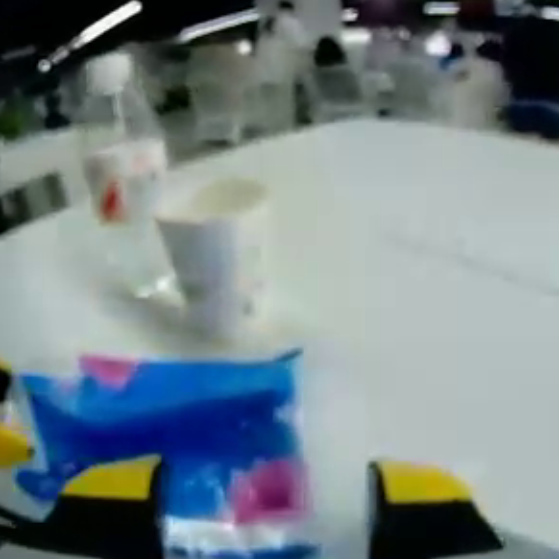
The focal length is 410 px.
1. Does the paper cup at (214, 227) stretch wider than 2.6 centimetres? Return JSON.
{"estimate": true}
2. how long is the paper cup at (214, 227)
Answer in cm. Return JSON.
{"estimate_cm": 9.6}
